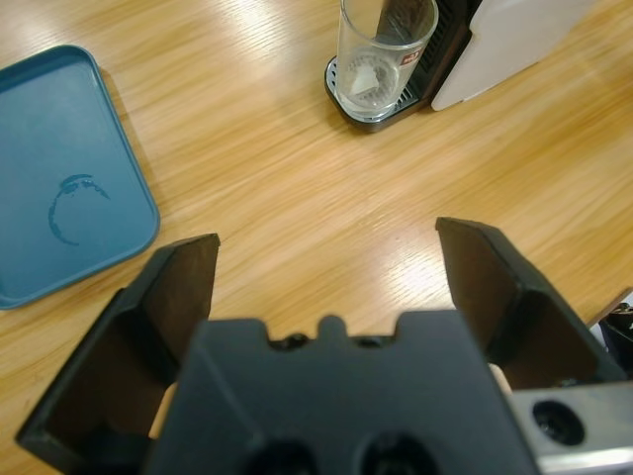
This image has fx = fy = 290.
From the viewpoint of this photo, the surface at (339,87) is 0.271 metres away.
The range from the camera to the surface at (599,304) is 0.300 metres.
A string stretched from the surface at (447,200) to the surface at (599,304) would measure 0.191 metres.
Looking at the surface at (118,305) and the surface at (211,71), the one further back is the surface at (211,71).
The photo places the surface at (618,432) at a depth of 0.043 metres.
